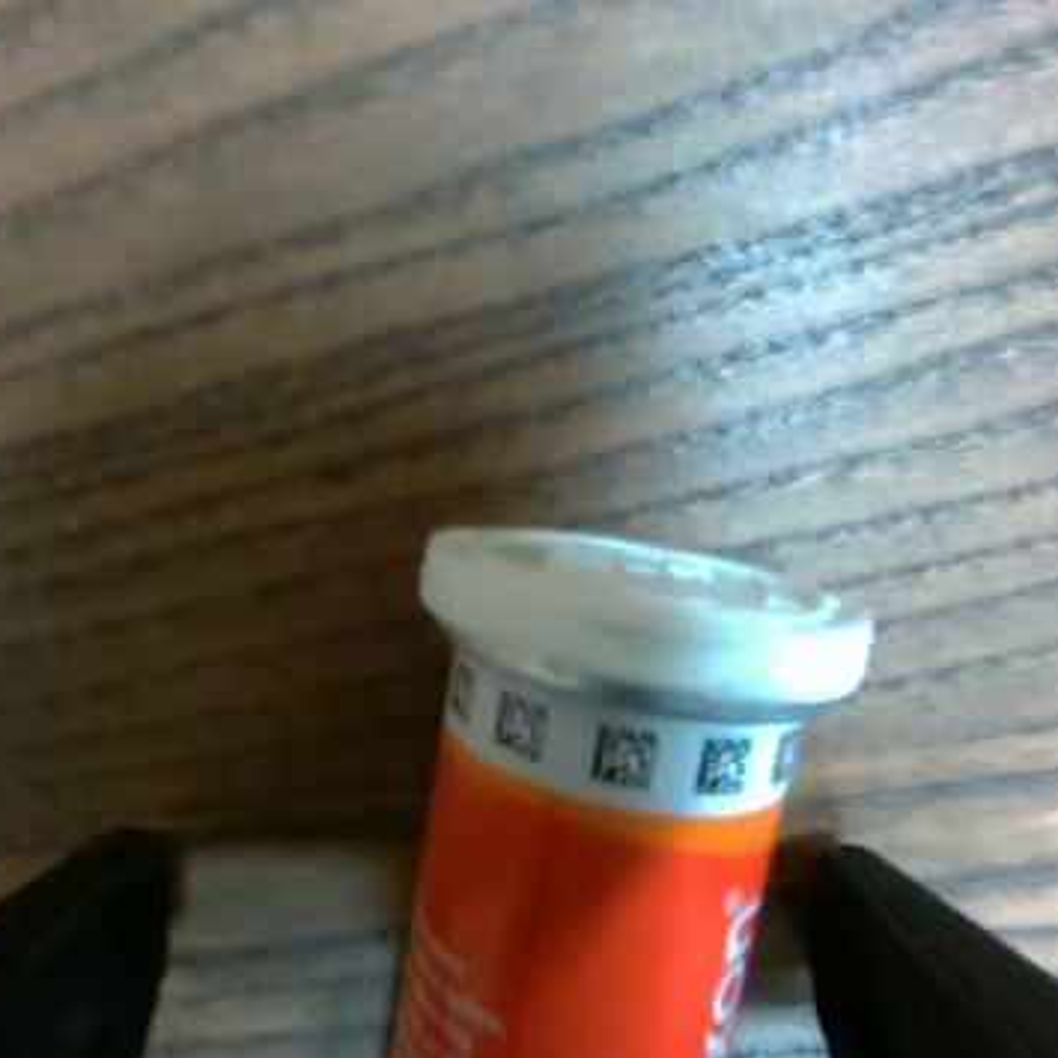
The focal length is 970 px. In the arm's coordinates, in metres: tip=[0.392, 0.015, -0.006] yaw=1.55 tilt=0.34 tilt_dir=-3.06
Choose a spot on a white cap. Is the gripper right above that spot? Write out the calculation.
White cap: pixel (633, 612)
Where the gripper would land: (477, 882)
Error right in the picture ≈ 0.011 m
Error up in the picture ≈ 0.033 m
Picture right, in the arm's axes = (cos(yaw), sin(yaw)) = (cos(1.55), sin(1.55)) = (0.021, 1.000)
Picture up, in the arm's axes = (-sin(yaw), cos(yaw)) = (-1.000, 0.021)
Move = error right · picture right + error up · picture up = 0.011 · (0.021, 1.000) + 0.033 · (-1.000, 0.021) = (-0.033, 0.012) m
Goal = tip + move = (0.392, 0.015) + (-0.033, 0.012) = (0.359, 0.027) m
Length of the move = √((-0.033)² + 0.012²) = 0.035 m
Lined up (within 0.02 m)? 0.035 ≥ 0.02, so no
